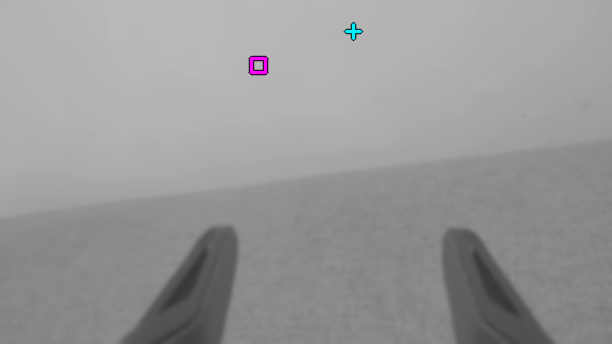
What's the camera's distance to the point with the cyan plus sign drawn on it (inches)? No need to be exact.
Close to 22 inches.
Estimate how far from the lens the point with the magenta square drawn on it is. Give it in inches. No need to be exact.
23 inches or so.
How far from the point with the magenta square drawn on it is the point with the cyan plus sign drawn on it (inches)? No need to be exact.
They're about 4 inches apart.
